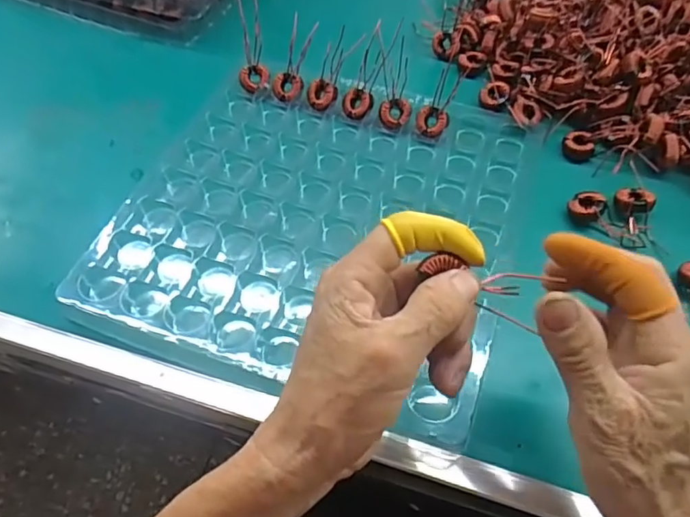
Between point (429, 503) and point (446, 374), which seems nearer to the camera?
point (446, 374)

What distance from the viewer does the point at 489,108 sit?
1.602 ft

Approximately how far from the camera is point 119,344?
0.371 meters

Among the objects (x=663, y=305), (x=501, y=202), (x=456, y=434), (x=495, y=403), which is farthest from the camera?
(x=501, y=202)

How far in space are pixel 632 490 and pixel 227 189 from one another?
33.2 cm

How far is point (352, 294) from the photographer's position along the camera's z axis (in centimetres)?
23.9

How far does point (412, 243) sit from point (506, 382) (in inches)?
7.26

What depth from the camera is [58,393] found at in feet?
3.614

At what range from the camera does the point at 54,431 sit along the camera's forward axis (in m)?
1.061

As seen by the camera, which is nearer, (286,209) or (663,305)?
(663,305)

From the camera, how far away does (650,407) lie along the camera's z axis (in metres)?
0.228

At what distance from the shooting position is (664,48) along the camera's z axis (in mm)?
455

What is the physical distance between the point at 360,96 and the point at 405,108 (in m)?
0.041

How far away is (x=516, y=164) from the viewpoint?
0.449 m

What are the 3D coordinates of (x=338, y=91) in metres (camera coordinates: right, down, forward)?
(-0.006, -0.148, 0.486)

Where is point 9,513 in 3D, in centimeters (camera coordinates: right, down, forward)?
(-60.0, 45.7, 98.5)

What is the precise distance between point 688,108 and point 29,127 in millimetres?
569

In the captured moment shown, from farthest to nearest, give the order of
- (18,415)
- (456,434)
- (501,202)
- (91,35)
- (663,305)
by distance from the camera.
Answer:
1. (18,415)
2. (91,35)
3. (501,202)
4. (456,434)
5. (663,305)

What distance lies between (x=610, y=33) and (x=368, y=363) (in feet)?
1.360

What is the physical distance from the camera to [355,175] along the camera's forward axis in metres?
0.444

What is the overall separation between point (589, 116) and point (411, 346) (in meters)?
0.341

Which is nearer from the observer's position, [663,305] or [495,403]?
[663,305]

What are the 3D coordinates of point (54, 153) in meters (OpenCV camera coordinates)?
(-0.252, -0.092, 0.478)
